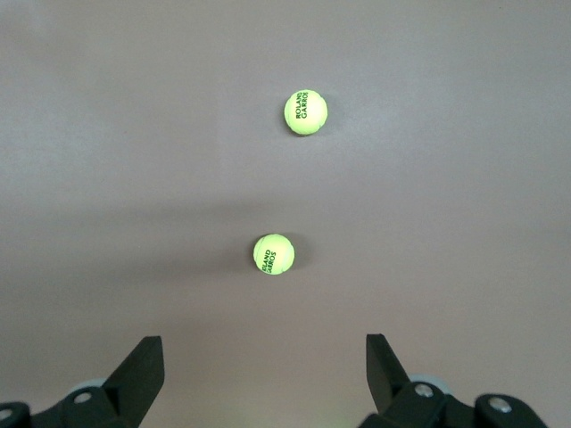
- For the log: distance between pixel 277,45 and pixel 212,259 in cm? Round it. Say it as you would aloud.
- Thirty-eight centimetres
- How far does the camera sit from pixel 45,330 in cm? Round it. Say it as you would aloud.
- Sixty-five centimetres
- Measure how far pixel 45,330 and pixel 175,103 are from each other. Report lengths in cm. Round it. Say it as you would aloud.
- Forty-nine centimetres
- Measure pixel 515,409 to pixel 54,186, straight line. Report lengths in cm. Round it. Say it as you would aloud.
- Seventy centimetres
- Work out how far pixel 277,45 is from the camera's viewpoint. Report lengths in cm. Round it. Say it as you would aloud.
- Fifty-six centimetres
